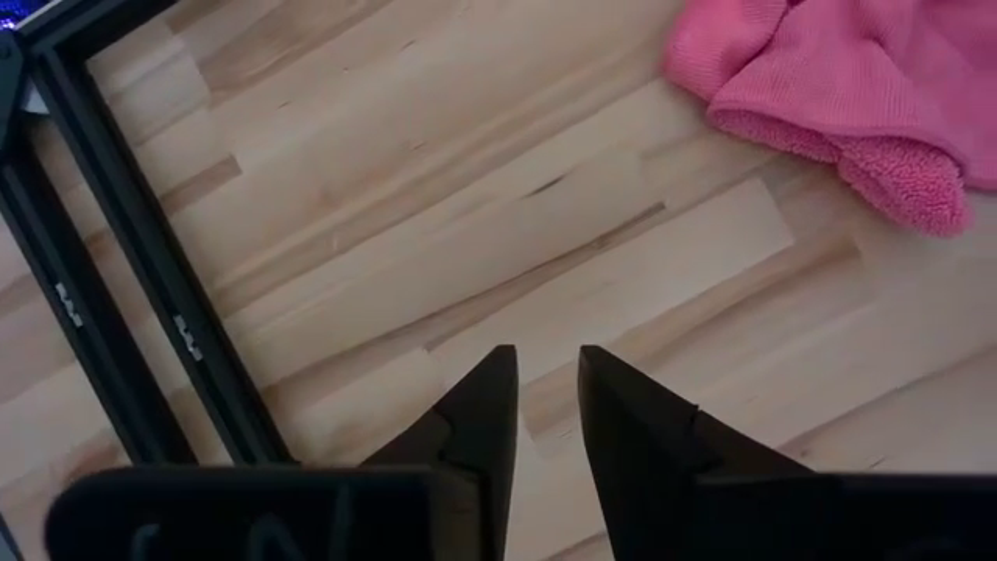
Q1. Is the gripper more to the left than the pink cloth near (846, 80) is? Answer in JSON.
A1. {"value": true}

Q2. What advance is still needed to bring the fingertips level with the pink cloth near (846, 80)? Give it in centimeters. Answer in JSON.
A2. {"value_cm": 15.6}

